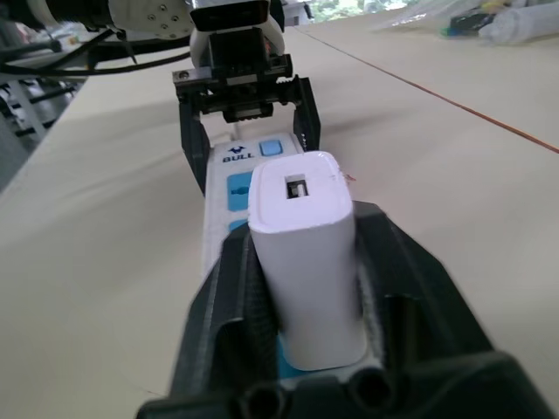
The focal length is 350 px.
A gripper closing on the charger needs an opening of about 20 mm.
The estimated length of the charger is 56 mm.
